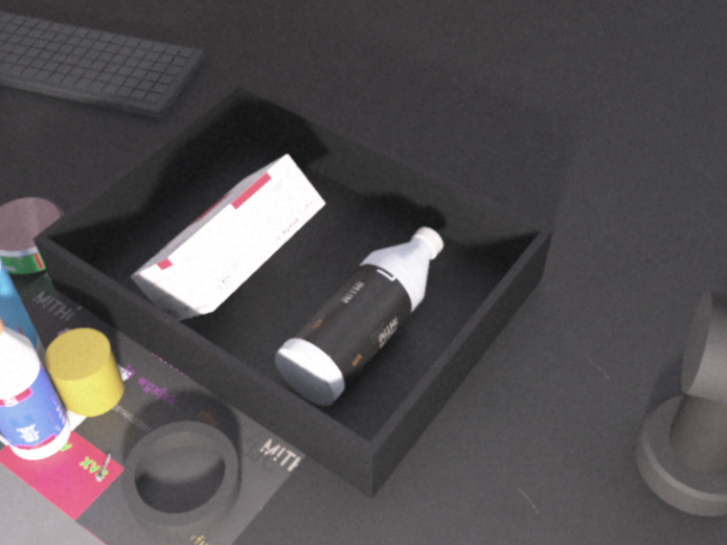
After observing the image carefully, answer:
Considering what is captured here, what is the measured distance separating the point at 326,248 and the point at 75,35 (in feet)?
1.65

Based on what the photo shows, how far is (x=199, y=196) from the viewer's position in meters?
0.98

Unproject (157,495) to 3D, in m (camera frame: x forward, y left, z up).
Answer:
(0.750, 0.176, -0.191)

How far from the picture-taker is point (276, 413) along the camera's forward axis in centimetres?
75.4

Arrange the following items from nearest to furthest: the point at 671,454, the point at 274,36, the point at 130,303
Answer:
the point at 671,454
the point at 130,303
the point at 274,36

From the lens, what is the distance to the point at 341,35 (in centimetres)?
118.8

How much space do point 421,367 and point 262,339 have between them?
0.16 metres

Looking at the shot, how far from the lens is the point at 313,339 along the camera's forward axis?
77.0 centimetres

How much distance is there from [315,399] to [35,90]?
0.59 metres

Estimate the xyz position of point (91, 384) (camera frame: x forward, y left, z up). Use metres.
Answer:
(0.768, 0.238, -0.098)

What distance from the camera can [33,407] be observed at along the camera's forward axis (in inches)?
28.53

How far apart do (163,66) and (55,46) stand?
15.3 centimetres

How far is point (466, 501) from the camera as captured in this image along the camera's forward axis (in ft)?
2.45

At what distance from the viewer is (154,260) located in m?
0.83

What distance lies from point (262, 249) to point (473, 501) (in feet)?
0.97

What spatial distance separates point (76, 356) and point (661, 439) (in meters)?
0.51

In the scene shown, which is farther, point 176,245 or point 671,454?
point 176,245

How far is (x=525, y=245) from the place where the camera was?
34.38 inches

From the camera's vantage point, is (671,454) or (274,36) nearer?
(671,454)

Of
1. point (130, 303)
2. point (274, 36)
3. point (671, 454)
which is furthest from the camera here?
point (274, 36)

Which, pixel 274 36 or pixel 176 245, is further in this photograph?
pixel 274 36

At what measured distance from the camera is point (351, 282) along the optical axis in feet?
2.68

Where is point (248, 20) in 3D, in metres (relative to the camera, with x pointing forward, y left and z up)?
(1.212, 0.158, 0.346)
